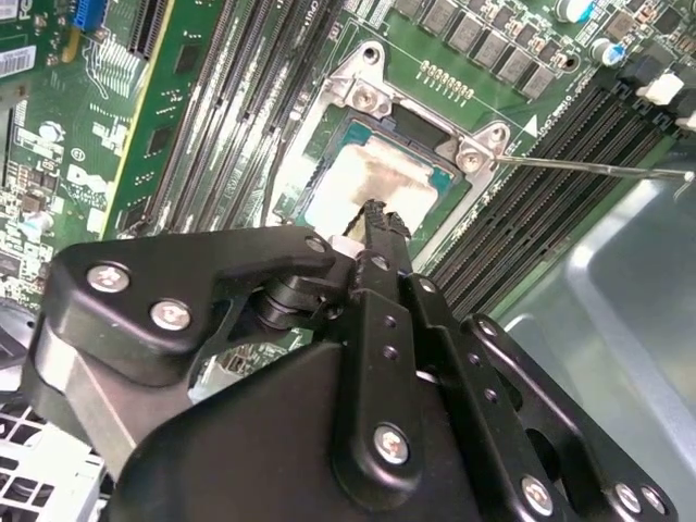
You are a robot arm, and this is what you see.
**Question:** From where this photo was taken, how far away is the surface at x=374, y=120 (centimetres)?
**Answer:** 15.7 centimetres

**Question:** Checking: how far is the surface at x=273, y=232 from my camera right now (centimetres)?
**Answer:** 11.0 centimetres

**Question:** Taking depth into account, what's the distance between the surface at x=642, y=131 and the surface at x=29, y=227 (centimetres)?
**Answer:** 25.1 centimetres

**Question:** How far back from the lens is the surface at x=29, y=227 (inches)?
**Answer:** 7.3 inches

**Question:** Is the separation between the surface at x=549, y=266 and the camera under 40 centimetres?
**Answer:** yep

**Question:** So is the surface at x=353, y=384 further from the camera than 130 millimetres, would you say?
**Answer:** nope

